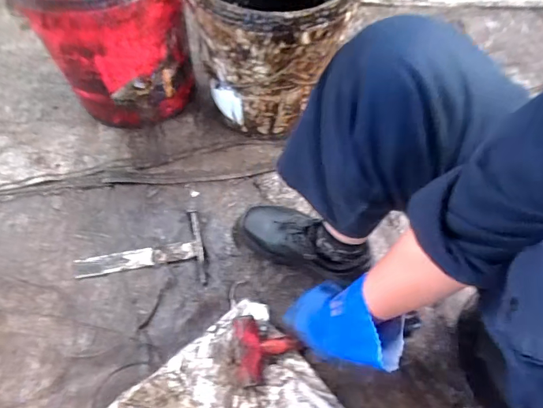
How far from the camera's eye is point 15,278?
0.699 m

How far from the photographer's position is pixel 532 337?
231mm

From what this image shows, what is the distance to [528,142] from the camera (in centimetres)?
26.6

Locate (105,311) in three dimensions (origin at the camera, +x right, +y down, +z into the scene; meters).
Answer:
(-0.292, 0.188, 0.680)

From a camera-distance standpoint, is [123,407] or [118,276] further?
[118,276]

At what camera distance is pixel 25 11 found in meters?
0.601

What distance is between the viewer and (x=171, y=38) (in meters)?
0.728

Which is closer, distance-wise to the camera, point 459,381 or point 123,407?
point 123,407

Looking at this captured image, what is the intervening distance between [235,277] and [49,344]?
32.9cm

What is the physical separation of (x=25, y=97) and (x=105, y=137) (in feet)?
0.773

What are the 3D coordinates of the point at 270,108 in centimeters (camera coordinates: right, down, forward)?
(-0.2, -19.0, 75.9)

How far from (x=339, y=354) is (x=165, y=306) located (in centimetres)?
34.3

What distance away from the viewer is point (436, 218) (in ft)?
1.055

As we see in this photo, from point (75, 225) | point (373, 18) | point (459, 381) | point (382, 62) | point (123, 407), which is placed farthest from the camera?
point (373, 18)

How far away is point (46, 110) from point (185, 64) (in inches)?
13.55

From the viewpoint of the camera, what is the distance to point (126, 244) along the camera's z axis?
28.98 inches

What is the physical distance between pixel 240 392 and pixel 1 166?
2.167 ft

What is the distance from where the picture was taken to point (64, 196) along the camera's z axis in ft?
2.555

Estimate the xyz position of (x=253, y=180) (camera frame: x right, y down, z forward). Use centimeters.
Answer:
(-3.9, -5.0, 80.9)

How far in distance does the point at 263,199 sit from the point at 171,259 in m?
0.218

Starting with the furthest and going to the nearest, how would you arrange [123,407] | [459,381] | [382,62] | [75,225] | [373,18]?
[373,18], [75,225], [459,381], [123,407], [382,62]

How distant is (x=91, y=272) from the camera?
0.709 meters

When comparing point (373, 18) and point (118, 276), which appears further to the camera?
point (373, 18)
